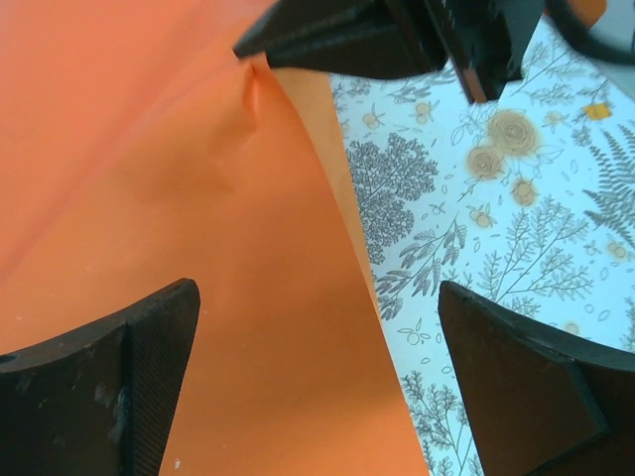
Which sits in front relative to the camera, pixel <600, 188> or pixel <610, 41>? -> Pixel <600, 188>
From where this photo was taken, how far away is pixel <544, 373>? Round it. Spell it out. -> Eight centimetres
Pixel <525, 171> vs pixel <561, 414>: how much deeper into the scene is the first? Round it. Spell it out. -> Twenty-four centimetres
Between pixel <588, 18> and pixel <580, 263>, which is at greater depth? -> Pixel <588, 18>
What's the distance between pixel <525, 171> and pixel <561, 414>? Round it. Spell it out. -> Twenty-eight centimetres
